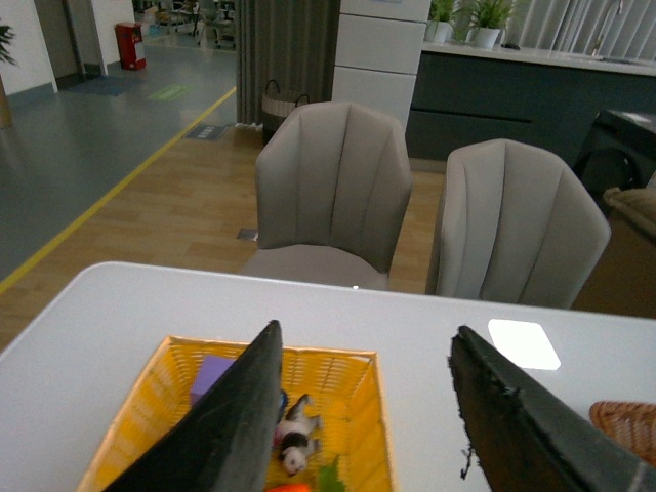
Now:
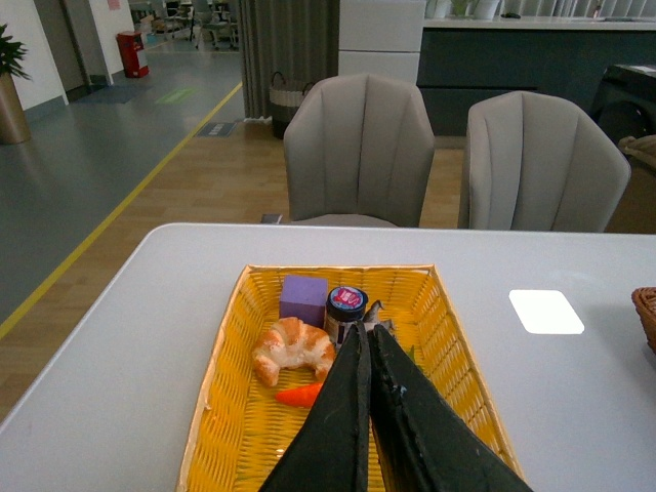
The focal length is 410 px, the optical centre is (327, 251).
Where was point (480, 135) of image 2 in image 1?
[457, 184]
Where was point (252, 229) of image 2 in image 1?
[198, 273]
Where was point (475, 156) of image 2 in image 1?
[450, 206]
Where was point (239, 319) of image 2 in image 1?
[143, 407]
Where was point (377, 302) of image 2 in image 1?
[304, 397]
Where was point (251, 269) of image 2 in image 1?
[172, 340]
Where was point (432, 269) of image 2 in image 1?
[373, 356]
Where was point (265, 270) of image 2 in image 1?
[188, 342]
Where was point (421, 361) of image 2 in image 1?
[347, 473]
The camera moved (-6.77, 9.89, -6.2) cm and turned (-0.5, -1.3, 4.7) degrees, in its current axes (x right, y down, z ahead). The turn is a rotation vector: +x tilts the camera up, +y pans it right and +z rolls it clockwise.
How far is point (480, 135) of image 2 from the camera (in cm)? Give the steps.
Same point in image 1: (457, 184)
Lens distortion: small
Without the rotation = (457, 184) rotated by (0.5, 1.3, -4.7) degrees = (461, 169)
Shift in y = 169 - 135 = 34 px
Pixels from centre = 169 - 251 = -82 px
Depth = (focal length * move down - pixels from centre * move ahead) / shift = (410 * 9.89 - (-82) * (-6.2)) / 34 = (4054.9 - 508.4) / 34 = 3546.5 / 34 = 104.3 cm
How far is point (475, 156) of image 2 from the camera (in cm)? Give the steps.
Same point in image 1: (450, 206)
Lens distortion: small
Without the rotation = (450, 206) rotated by (0.5, 1.3, -4.7) degrees = (456, 192)
Shift in y = 192 - 156 = 36 px
Pixels from centre = 192 - 251 = -59 px
Depth = (focal length * move down - pixels from centre * move ahead) / shift = (410 * 9.89 - (-59) * (-6.2)) / 36 = (4054.9 - 365.8) / 36 = 3689.1 / 36 = 102.5 cm
